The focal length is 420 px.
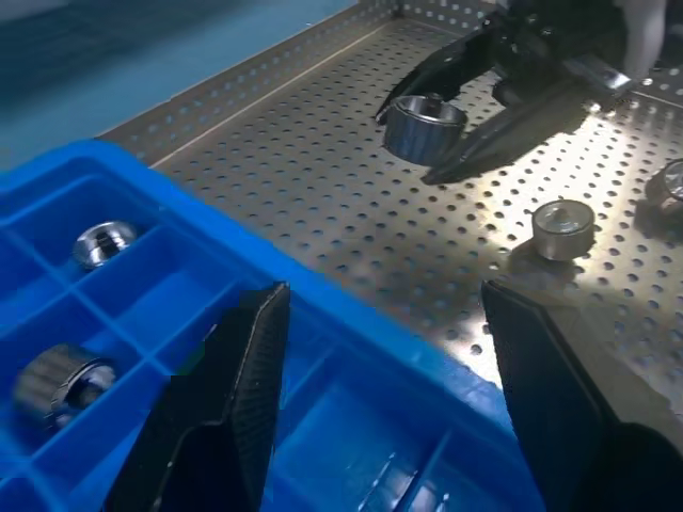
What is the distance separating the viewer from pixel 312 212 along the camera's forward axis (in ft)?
0.97

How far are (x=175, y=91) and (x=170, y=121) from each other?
0.262ft

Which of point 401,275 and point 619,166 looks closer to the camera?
point 401,275

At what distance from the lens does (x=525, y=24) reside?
0.19 meters

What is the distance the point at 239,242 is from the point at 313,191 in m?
0.13

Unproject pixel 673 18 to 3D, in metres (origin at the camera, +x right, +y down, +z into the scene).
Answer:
(0.138, -0.100, 0.173)

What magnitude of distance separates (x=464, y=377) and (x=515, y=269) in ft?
0.44

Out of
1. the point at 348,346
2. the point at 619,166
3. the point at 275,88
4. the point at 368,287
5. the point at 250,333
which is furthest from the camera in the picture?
the point at 275,88

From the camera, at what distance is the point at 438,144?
0.641 ft

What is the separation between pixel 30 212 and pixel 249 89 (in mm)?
217

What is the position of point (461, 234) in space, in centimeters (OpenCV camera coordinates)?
(8.1, -1.7, 28.4)

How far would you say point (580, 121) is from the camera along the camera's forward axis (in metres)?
0.19

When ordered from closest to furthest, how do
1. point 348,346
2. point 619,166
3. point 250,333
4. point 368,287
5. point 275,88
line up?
point 250,333 < point 348,346 < point 368,287 < point 619,166 < point 275,88

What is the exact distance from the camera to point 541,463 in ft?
0.24

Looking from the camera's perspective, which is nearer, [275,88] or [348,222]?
[348,222]

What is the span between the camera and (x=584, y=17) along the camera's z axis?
0.584 ft

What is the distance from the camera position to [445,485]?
0.560ft

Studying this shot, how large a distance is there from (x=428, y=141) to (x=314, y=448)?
14.6cm

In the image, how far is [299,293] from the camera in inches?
6.77

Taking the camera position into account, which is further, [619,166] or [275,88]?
[275,88]

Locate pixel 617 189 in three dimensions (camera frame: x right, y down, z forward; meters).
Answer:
(0.210, -0.053, 0.316)

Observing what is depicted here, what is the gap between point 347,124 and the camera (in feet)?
1.20

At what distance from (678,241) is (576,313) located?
0.27 metres
